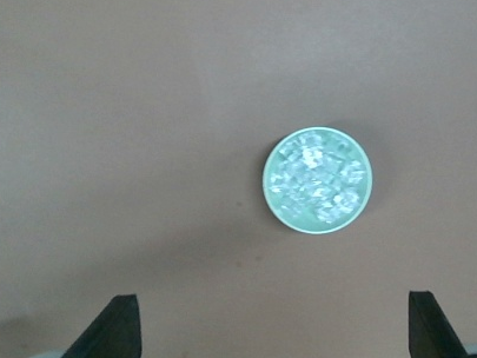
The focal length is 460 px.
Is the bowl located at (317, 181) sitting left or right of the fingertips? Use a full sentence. The bowl located at (317, 181) is positioned to the gripper's right.
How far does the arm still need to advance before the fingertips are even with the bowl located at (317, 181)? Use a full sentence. The gripper's remaining advance to be level with the bowl located at (317, 181) is 41.8 centimeters.
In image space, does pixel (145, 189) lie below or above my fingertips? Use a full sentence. In the photo, pixel (145, 189) is above the fingertips.
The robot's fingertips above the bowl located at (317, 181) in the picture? No.
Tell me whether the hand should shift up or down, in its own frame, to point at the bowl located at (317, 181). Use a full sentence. In the gripper's own frame, the vertical direction toward the bowl located at (317, 181) is down.
